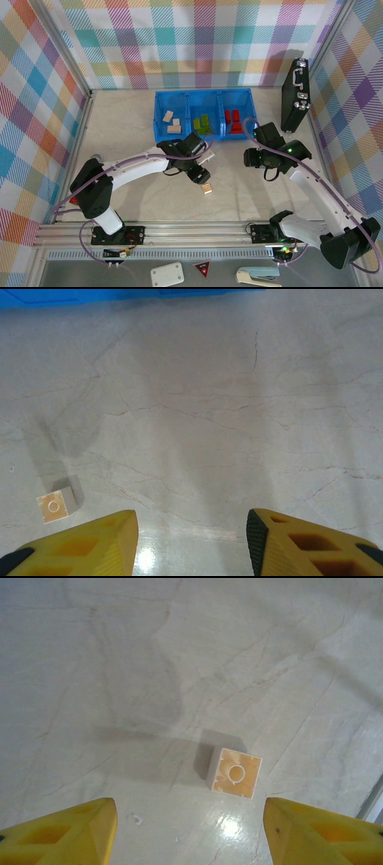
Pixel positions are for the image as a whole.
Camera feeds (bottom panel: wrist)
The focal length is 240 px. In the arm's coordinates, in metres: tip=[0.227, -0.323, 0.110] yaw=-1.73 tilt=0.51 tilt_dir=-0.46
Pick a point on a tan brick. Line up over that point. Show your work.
Tan brick: at (234, 773)
Where the gripper would land: (170, 771)
Error right in the picture: about 0.043 m
Error up in the picture: about 0.001 m
Picture right, in the arm's axes = (cos(yaw), sin(yaw)) = (cos(-1.73), sin(-1.73)) = (-0.159, -0.987)
Picture up, in the arm's axes = (-sin(yaw), cos(yaw)) = (0.987, -0.159)
Move = error right * picture right + error up * picture up = 0.043 * (-0.159, -0.987) + 0.001 * (0.987, -0.159) = (-0.006, -0.043) m
New position = tip + move = (0.227, -0.323) + (-0.006, -0.043) = (0.221, -0.366) m
Length of the move = sqrt((-0.006)^2 + (-0.043)^2) = 0.043 m
Lined up already (within 0.02 m)? 0.043 >= 0.02, so no
